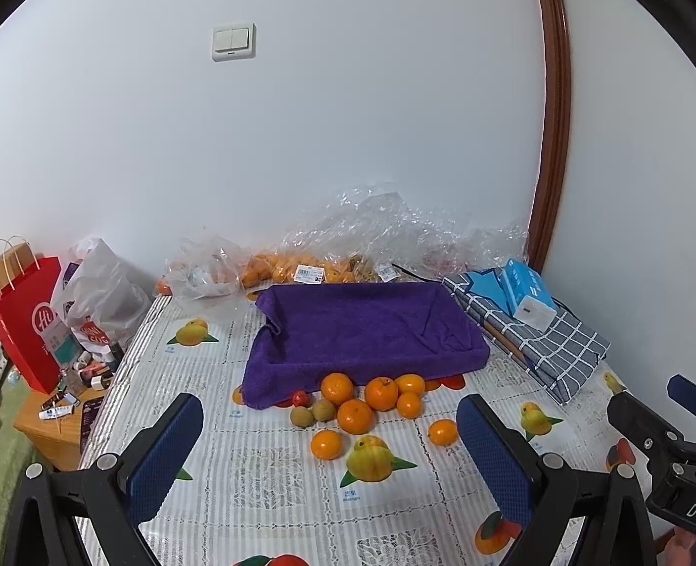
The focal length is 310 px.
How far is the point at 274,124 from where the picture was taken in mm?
559

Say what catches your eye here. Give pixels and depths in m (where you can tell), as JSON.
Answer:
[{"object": "red paper bag", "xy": [27, 322]}, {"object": "purple towel", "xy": [361, 332], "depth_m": 0.491}, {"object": "small red fruit", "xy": [301, 399], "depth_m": 0.349}, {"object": "checked grey cloth", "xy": [539, 342]}]

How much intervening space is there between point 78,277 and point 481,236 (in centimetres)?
93.5

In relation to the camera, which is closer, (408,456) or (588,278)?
(408,456)

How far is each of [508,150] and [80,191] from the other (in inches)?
42.48

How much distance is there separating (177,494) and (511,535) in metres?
0.358

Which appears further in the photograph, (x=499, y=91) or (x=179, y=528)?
(x=499, y=91)

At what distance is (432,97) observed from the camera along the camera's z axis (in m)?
0.581

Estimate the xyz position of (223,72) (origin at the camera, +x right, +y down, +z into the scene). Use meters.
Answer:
(-0.246, -0.444, 0.479)

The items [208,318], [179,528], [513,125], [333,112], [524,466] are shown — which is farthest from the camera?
[513,125]

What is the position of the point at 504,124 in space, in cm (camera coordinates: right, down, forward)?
(40.1, -41.1, 62.9)

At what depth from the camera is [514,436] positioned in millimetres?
75

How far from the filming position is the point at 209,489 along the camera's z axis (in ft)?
0.780

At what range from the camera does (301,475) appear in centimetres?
27.1

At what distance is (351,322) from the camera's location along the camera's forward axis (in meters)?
0.514

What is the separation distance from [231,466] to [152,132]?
0.650 metres

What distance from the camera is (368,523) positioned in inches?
8.94

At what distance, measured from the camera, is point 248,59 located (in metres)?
0.478
